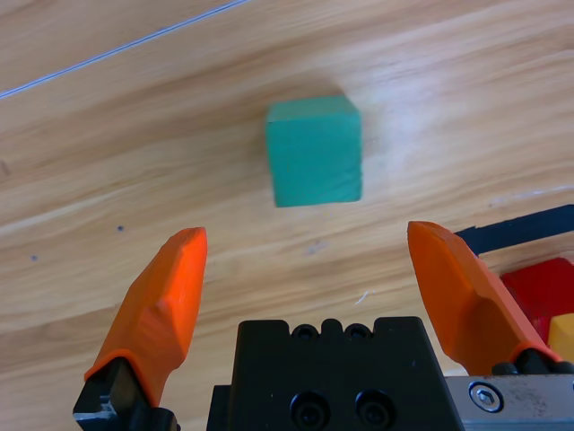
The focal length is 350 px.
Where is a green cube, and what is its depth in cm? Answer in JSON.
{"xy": [314, 151], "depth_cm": 15.1}
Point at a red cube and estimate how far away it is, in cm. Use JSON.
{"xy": [543, 285], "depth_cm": 21.1}
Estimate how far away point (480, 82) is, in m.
0.174
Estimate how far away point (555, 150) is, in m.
0.190
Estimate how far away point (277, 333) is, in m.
0.078
